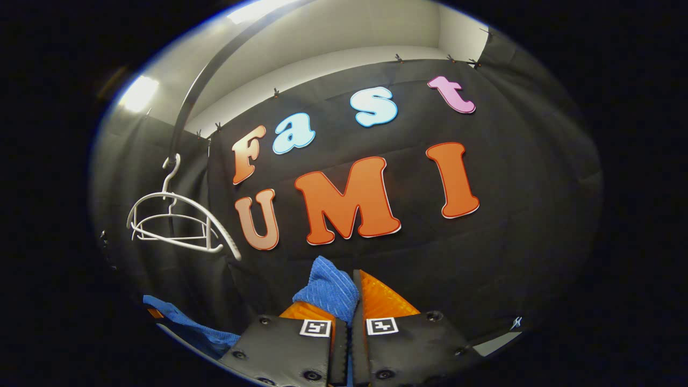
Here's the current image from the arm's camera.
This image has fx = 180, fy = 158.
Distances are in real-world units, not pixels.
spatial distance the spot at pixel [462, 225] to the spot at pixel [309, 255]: 60.0 cm
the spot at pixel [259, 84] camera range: 122.6 cm
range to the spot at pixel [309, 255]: 66.6 cm
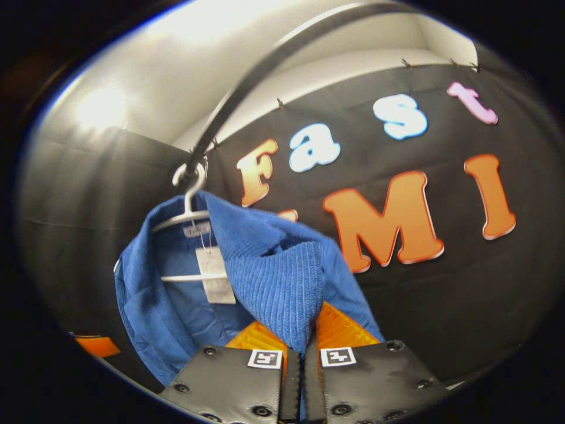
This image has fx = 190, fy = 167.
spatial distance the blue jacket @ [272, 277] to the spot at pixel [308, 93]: 101.1 cm
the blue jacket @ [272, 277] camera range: 12.0 cm
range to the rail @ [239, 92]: 12.4 cm
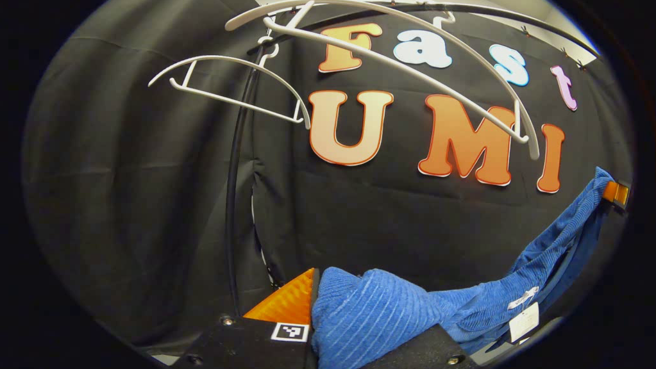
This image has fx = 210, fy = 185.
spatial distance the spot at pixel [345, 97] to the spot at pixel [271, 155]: 42.5 cm
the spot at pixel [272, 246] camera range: 87.6 cm
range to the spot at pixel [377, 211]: 69.3 cm
